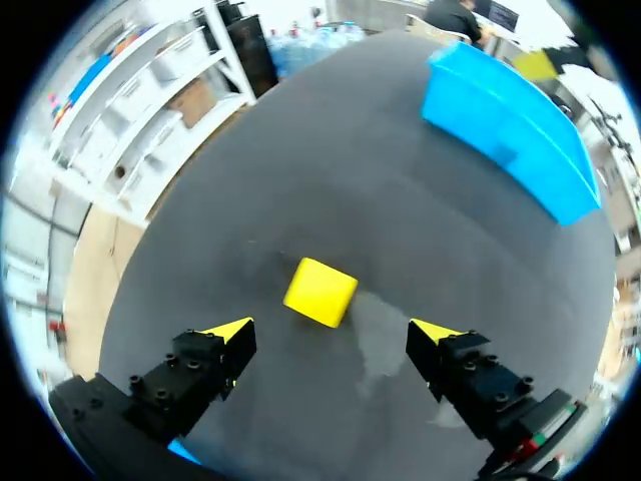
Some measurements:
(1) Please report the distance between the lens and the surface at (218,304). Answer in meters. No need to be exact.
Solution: 0.15
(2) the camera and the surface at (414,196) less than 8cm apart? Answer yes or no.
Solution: No.
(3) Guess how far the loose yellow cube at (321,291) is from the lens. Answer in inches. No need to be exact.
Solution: 5
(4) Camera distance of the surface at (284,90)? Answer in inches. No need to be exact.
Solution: 8
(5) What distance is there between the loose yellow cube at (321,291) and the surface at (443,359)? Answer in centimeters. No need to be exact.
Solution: 7
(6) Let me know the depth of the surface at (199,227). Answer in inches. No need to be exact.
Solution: 7
